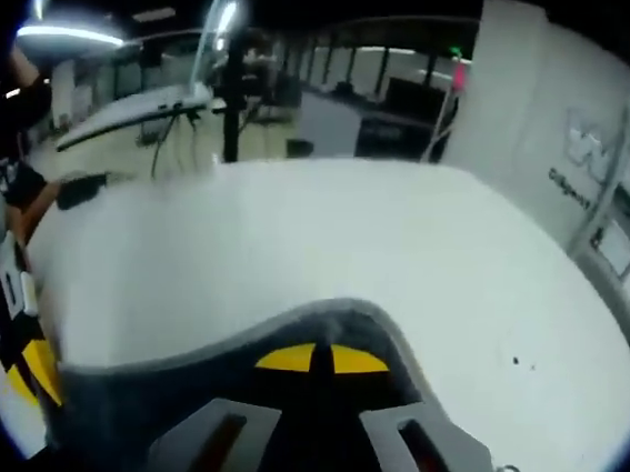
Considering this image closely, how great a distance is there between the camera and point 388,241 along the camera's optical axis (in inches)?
11.27

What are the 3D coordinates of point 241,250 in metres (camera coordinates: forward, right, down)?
(0.234, -0.075, 0.015)

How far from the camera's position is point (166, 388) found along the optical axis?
0.10 metres

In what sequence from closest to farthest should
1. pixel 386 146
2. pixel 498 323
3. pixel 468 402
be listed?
pixel 468 402, pixel 498 323, pixel 386 146

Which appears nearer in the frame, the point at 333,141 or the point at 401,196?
the point at 401,196

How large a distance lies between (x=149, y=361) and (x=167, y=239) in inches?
5.57

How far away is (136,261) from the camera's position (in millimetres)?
191

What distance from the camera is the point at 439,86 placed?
2467 mm

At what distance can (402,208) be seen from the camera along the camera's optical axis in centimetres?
36.4

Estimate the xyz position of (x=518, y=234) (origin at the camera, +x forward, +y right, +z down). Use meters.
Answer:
(0.400, 0.477, -0.004)

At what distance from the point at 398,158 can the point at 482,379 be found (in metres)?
2.22

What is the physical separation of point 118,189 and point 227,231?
0.782ft

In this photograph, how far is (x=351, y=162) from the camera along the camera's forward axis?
486mm

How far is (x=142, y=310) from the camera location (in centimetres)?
15.5

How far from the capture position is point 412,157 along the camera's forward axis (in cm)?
214.3

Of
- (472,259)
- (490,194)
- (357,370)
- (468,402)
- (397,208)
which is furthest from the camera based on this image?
(490,194)

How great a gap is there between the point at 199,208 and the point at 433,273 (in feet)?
0.99

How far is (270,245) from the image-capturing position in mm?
246

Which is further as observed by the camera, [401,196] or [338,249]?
[401,196]

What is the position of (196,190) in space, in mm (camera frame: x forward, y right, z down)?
(308, -173, -67)

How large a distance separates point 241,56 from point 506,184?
2.31m

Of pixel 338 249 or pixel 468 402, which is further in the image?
pixel 338 249

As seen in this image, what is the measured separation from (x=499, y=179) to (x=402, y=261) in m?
2.22
